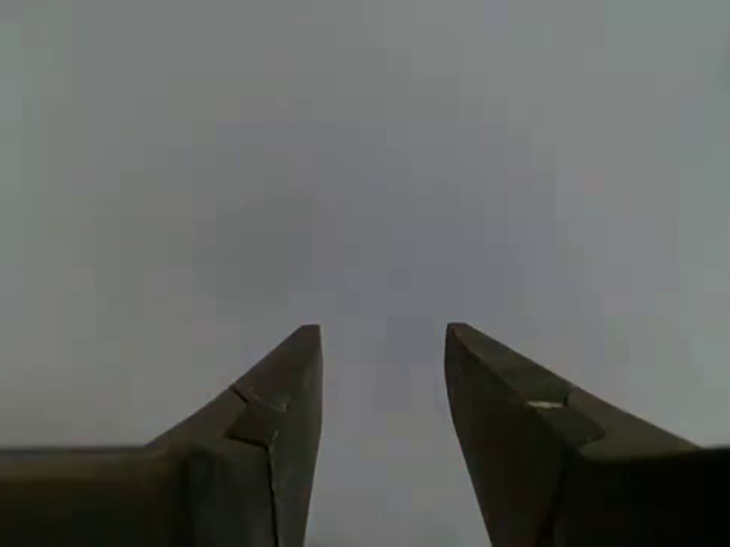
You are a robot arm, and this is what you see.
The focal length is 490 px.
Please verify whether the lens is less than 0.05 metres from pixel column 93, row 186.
no
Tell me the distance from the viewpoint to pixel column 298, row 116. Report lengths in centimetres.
around 11.7 centimetres
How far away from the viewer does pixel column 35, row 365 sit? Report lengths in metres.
around 0.126 metres
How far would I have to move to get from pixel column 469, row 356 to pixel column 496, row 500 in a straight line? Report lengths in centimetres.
around 2.4 centimetres
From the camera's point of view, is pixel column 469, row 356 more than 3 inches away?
yes
